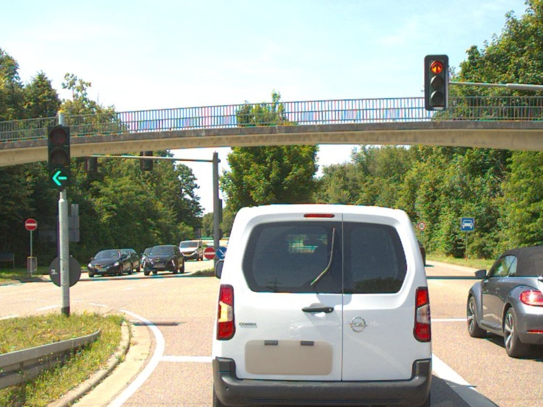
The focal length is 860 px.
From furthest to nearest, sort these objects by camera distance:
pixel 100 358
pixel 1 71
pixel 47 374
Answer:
pixel 1 71 > pixel 100 358 > pixel 47 374

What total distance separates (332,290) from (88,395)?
331cm

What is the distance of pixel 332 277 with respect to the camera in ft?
21.6

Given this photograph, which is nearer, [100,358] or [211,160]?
[100,358]

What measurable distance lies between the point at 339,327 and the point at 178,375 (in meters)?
3.83

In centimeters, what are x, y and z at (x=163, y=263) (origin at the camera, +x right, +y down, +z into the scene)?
(-572, 306, 4590)

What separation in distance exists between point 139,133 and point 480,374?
3138cm

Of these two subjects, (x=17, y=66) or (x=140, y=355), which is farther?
(x=17, y=66)

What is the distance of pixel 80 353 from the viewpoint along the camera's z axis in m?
10.7

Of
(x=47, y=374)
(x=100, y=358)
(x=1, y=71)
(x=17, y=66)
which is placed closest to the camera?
(x=47, y=374)

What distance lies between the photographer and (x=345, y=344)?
648cm

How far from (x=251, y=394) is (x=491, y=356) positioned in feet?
20.0

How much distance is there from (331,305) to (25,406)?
315 cm

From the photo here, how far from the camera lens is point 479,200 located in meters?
57.1

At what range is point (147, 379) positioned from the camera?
964 cm

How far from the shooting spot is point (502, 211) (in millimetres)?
52726

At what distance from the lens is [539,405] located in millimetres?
8065

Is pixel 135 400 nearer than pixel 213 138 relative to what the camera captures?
Yes

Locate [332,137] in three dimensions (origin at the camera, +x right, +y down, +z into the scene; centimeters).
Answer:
(269, -275, 3782)

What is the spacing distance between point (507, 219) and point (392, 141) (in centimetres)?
1356

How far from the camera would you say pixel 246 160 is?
165 ft

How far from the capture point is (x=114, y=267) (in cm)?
4814

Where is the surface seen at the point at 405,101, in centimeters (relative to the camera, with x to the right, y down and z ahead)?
(559, -407, 3590)
